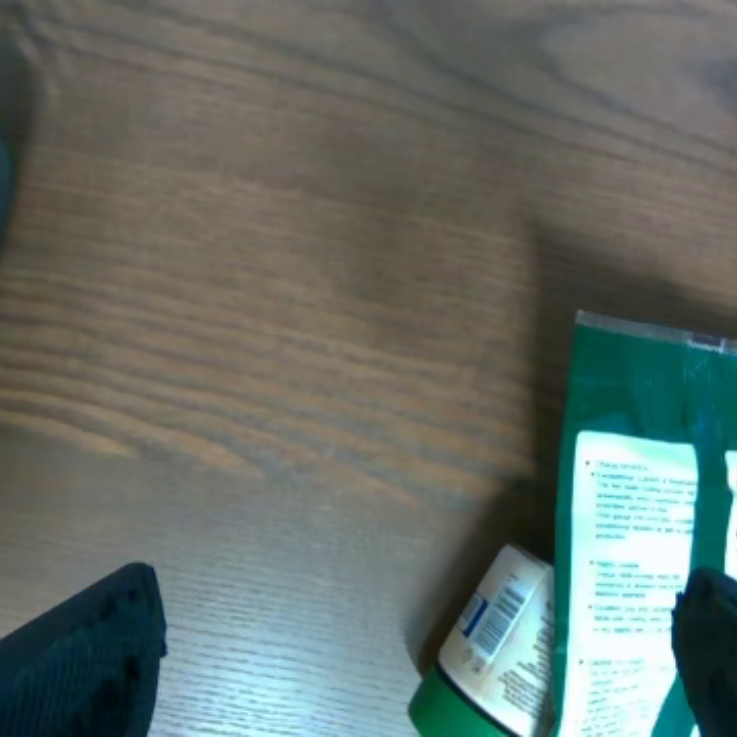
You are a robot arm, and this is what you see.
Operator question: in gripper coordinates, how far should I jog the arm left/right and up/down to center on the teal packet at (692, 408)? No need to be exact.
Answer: 0.11 m right; 0.06 m down
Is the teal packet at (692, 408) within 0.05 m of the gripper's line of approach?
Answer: no
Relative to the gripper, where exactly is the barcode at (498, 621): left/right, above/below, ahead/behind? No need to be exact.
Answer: 0.03 m right; 0.13 m down; 0.12 m forward
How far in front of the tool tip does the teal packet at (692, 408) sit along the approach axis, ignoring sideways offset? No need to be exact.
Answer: 0.16 m
